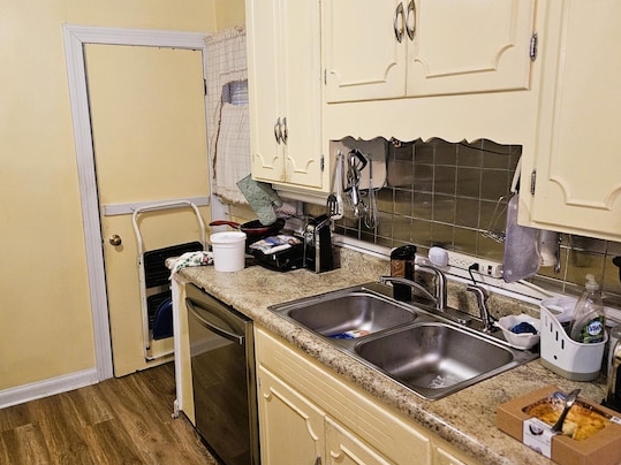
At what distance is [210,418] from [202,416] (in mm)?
107

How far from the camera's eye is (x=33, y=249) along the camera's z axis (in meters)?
2.82

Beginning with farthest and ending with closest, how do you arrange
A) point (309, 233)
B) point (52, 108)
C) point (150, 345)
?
1. point (150, 345)
2. point (52, 108)
3. point (309, 233)

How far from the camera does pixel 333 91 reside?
1.83 metres

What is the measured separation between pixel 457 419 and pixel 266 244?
135cm

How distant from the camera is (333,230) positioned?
2.49 metres

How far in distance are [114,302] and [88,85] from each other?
126 centimetres

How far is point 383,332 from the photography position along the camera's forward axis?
5.47ft

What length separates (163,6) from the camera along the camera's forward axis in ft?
9.76

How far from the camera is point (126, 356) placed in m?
3.19

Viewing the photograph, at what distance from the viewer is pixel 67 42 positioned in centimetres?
273

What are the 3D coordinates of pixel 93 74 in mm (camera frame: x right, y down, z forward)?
(-1197, -875, 2840)

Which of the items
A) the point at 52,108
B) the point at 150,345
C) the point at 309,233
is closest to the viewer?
the point at 309,233

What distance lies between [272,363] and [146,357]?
1.72 m

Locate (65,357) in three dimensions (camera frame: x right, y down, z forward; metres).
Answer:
(-1.44, 0.73, 3.02)

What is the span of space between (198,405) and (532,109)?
1.96 meters

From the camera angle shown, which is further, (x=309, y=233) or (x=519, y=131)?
(x=309, y=233)

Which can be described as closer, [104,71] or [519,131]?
[519,131]

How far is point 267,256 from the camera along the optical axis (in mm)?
2294

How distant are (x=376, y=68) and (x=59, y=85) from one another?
193 cm

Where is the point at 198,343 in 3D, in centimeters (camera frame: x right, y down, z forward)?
(-50, 50, 231)

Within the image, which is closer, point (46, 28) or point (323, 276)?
point (323, 276)

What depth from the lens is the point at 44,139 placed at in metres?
2.75
